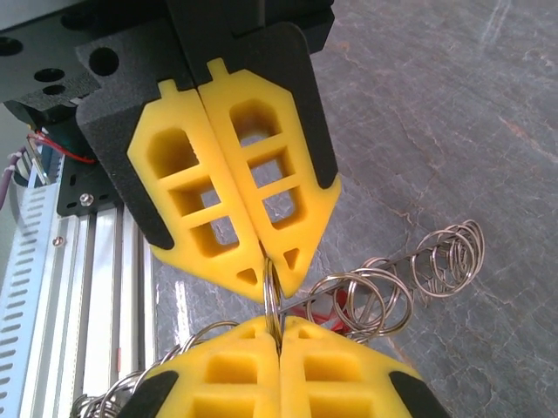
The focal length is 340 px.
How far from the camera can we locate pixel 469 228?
0.293 metres

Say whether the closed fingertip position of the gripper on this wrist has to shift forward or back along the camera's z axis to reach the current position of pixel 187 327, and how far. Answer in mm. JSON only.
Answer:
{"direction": "forward", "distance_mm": 193}

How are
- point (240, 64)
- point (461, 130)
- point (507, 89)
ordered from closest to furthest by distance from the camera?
1. point (240, 64)
2. point (461, 130)
3. point (507, 89)

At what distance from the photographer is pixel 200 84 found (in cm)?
7.8

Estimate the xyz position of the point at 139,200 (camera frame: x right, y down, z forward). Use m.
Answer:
(-0.035, -0.001, 0.083)

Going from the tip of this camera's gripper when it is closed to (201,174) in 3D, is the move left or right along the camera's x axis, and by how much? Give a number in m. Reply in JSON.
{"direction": "left", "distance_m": 0.020}

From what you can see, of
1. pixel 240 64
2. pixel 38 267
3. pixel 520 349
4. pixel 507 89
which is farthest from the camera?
pixel 507 89

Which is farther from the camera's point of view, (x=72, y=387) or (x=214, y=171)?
(x=72, y=387)

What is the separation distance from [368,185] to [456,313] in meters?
0.139

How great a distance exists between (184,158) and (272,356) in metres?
0.058

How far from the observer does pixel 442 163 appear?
13.64 inches

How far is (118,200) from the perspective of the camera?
0.360 meters

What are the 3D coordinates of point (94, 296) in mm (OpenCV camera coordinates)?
(-174, 84, 313)

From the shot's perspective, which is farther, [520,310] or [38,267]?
[38,267]

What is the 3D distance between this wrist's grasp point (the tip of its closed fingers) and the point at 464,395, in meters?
0.218

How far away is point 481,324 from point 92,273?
344 millimetres

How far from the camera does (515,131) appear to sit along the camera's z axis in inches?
14.05

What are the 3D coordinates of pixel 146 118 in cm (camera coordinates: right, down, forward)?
(-3.1, -2.0, 7.7)

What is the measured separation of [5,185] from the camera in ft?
1.271

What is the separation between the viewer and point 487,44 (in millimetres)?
437

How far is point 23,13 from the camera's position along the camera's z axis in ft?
0.224

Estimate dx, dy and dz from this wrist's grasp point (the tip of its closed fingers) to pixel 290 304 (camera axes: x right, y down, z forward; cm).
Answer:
(0.6, 4.2, 17.5)

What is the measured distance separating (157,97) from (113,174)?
0.021m

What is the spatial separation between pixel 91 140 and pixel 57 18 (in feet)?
0.082

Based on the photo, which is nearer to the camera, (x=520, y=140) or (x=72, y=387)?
(x=72, y=387)

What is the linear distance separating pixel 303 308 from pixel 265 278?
0.616 feet

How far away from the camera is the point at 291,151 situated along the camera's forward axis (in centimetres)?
8.6
